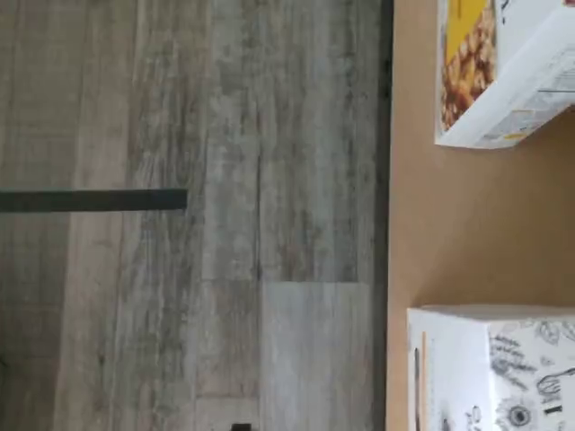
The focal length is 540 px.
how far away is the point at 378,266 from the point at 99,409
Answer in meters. 0.264 m.
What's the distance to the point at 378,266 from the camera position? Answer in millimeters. 468 mm.
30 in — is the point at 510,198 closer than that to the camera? Yes.
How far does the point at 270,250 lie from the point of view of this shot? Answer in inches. 18.5 in.
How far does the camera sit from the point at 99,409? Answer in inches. 18.0 in.
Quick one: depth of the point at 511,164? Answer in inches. 15.7 in.
